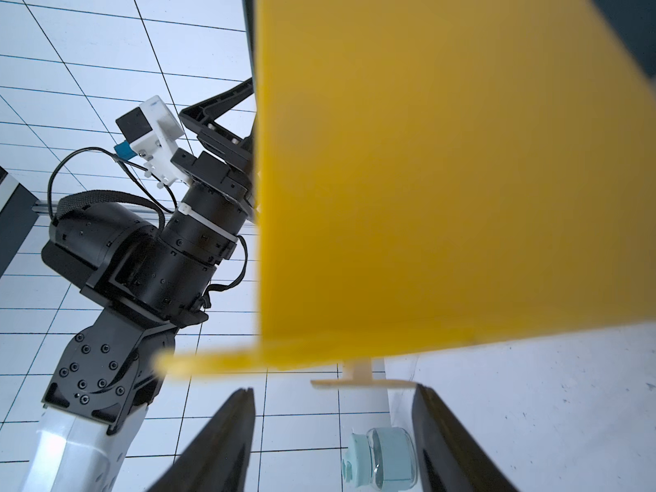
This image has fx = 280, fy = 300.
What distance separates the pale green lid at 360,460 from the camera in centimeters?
44.7 centimetres.
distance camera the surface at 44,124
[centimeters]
57.3 centimetres.
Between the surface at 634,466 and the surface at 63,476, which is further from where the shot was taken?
The surface at 63,476.
